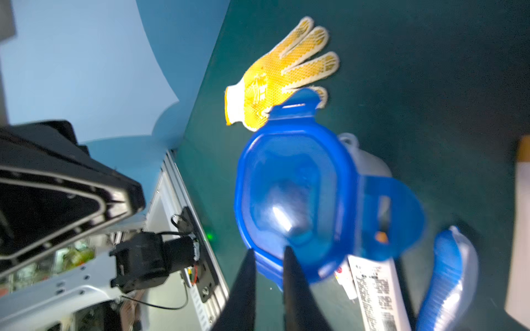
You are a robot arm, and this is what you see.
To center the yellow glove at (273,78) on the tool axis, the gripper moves 11 mm right and 56 mm up.
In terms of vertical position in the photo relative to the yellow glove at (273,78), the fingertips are further down.
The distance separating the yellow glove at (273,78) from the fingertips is 276 mm.
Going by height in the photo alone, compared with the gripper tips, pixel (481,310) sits lower.
